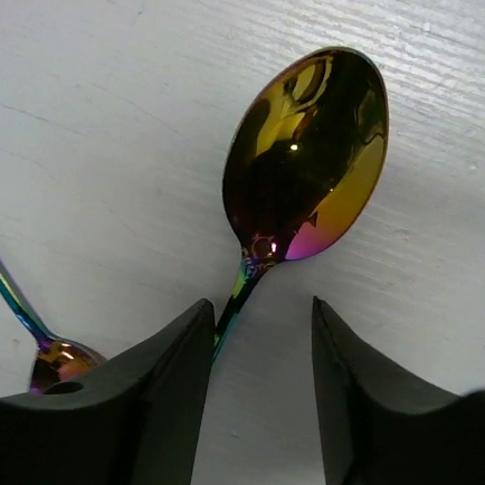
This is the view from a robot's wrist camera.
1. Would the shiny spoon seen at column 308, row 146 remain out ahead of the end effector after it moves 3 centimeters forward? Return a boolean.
false
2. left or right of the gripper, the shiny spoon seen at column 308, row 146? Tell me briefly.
Right, no doubt.
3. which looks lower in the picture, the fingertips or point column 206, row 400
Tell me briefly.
Point column 206, row 400 is lower in the picture.
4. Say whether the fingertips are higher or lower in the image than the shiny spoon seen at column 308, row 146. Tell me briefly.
The fingertips are lower in the image.
